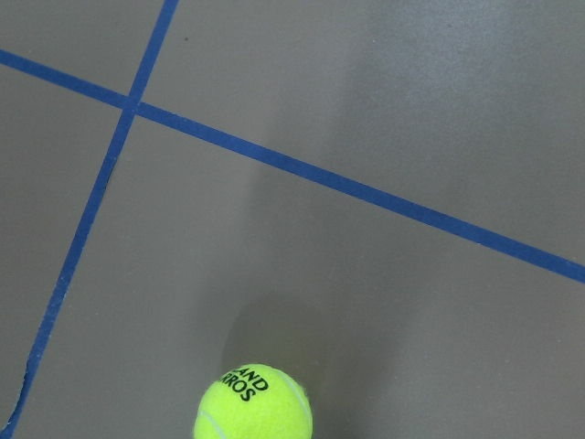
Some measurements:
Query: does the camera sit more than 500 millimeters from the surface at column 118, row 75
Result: no
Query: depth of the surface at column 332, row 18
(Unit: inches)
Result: 11.2 inches
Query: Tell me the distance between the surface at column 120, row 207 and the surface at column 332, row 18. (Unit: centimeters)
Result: 19.8 centimeters
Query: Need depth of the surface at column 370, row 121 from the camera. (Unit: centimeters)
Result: 28.1 centimeters
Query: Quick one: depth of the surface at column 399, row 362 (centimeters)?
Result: 27.5 centimeters
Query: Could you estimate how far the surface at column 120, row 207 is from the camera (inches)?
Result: 11.9 inches
